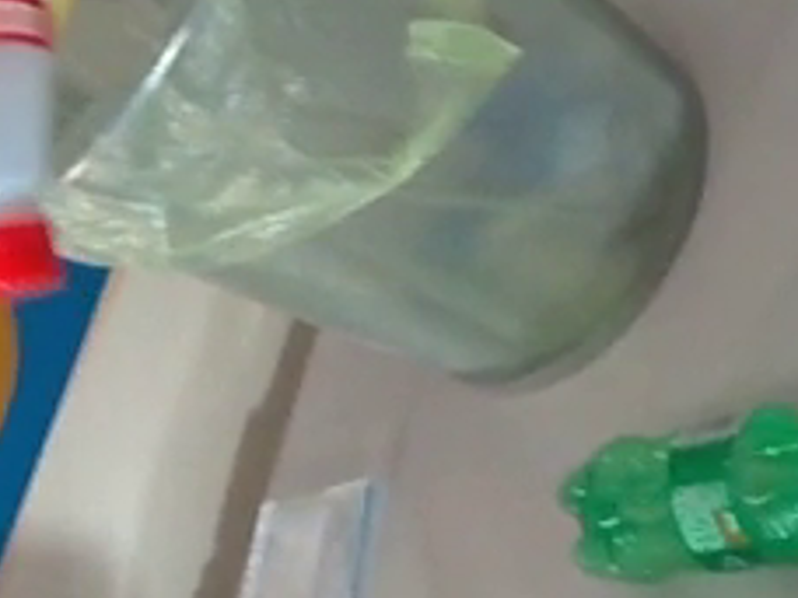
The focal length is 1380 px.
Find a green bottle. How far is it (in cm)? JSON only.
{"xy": [761, 487], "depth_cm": 50.5}
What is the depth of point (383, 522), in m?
0.77
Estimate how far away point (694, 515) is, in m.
0.52
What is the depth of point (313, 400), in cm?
88.8
